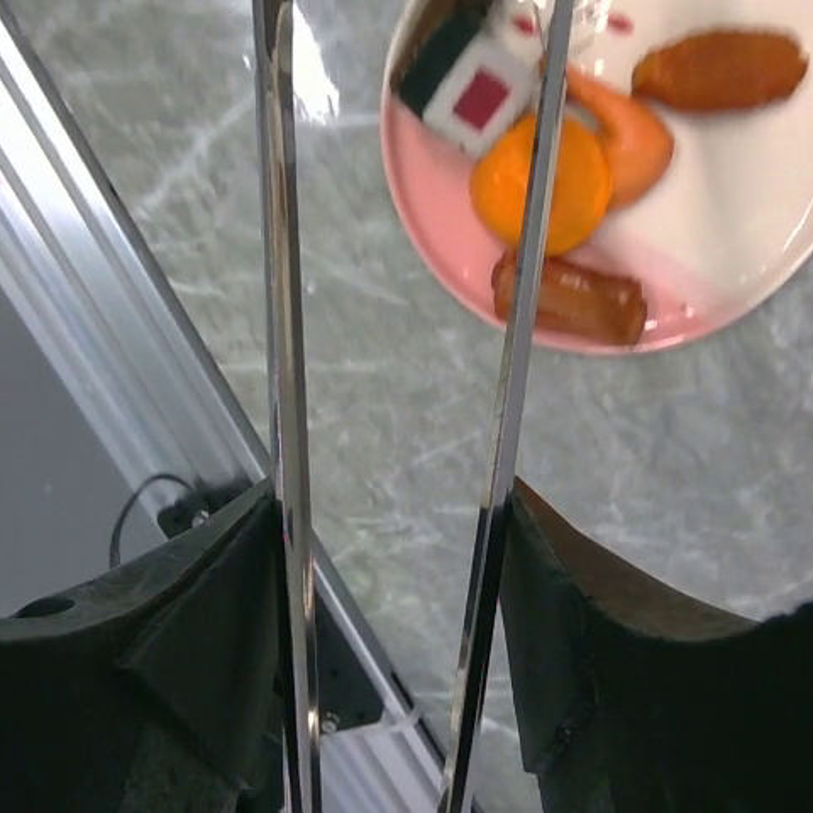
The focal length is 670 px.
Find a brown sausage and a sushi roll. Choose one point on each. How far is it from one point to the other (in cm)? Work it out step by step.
Brown sausage: pixel (718, 68), depth ≈ 26.9 cm
Sushi roll: pixel (466, 85), depth ≈ 25.8 cm
Gap across the image ≈ 10.5 cm
Depth gap = 26.9 - 25.8 = 1.1 cm
Total distance = sqrt(gap across the image^2 + depth gap^2) = sqrt(10.5^2 + 1.1^2) = 10.6 cm
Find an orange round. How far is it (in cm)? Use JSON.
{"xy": [500, 173], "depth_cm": 28.2}
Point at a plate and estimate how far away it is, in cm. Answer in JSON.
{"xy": [756, 185], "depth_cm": 29.5}
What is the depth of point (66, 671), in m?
0.05
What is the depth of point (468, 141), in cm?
27.9
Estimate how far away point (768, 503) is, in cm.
36.0
